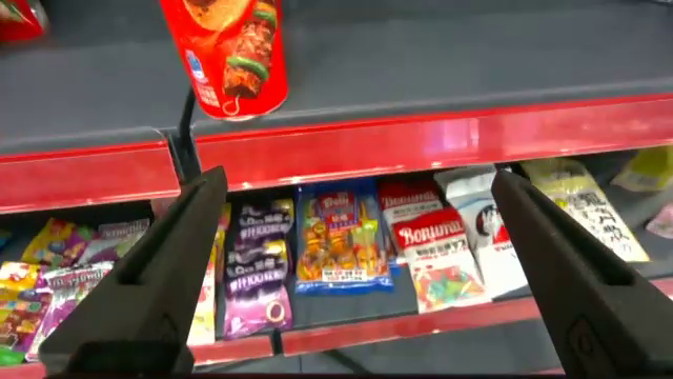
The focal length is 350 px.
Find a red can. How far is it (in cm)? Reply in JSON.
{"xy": [227, 53], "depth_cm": 19.4}
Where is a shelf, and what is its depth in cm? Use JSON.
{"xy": [442, 53], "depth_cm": 27.8}
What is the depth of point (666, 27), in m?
0.294
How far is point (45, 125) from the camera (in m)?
0.231
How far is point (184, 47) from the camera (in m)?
0.196
